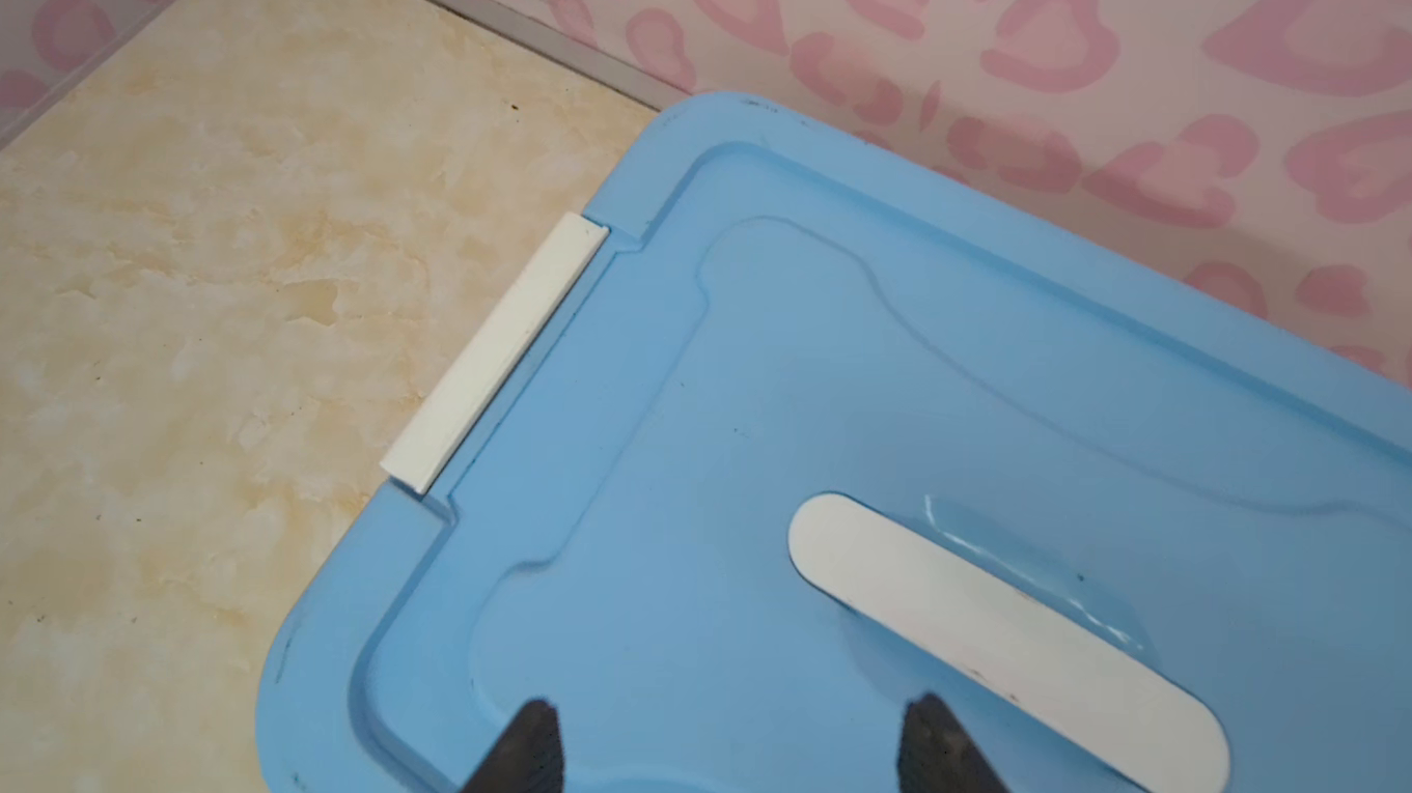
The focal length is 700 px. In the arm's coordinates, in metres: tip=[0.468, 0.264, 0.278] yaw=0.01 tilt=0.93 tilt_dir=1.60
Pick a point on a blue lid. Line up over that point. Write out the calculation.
Blue lid: at (810, 417)
Spot straight below the gripper: (725, 724)
Error right in the image: about 0.025 m
Error up in the image: about 0.075 m
Image right, in the arm's axes = (cos(yaw), sin(yaw)) = (cos(0.01), sin(0.01)) = (1.000, 0.010)
Image up, in the arm's axes = (-sin(yaw), cos(yaw)) = (-0.010, 1.000)
Move = error right * image right + error up * image up = 0.025 * (1.000, 0.010) + 0.075 * (-0.010, 1.000) = (0.024, 0.075) m
New position = tip + move = (0.468, 0.264) + (0.024, 0.075) = (0.492, 0.339) m
Length of the move = sqrt(0.024^2 + 0.075^2) = 0.079 m
Already lined up (within 0.02 m)? 0.079 >= 0.02, so no
